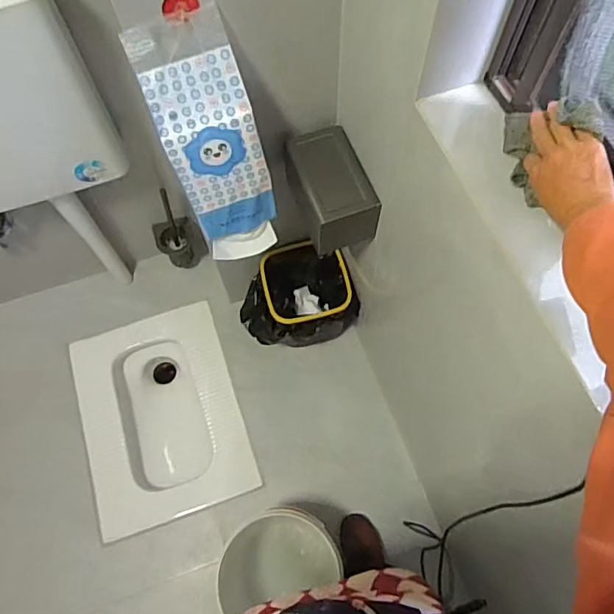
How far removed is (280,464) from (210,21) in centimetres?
113.0

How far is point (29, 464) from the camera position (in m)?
1.46

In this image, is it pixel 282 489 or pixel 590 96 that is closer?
pixel 590 96

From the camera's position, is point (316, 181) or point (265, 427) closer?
point (316, 181)

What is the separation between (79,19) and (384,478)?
4.388 ft

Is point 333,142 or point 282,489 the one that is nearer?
point 333,142

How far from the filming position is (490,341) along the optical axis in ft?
4.56

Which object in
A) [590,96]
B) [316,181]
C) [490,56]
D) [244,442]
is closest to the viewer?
[590,96]

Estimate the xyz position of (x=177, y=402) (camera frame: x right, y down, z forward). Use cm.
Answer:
(-43.5, 31.9, 166.8)

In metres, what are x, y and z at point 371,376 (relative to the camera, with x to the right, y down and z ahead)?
(0.194, 0.209, 1.501)

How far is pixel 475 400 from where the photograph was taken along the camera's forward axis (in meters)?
1.40

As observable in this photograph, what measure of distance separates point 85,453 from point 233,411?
1.462ft

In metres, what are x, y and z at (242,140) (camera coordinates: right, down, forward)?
(-0.111, -0.288, 0.860)

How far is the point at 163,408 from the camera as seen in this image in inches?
64.50

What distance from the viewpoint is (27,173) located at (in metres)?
1.27

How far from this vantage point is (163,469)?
1.45 metres

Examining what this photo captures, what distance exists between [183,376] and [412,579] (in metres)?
1.16

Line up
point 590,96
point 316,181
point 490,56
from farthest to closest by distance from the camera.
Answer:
point 316,181, point 490,56, point 590,96

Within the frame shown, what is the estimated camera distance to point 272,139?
39.52 inches

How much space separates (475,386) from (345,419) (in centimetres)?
38.3

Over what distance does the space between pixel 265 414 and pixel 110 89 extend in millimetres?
959

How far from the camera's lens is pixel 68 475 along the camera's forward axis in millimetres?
1451

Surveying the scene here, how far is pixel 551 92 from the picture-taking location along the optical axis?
577mm
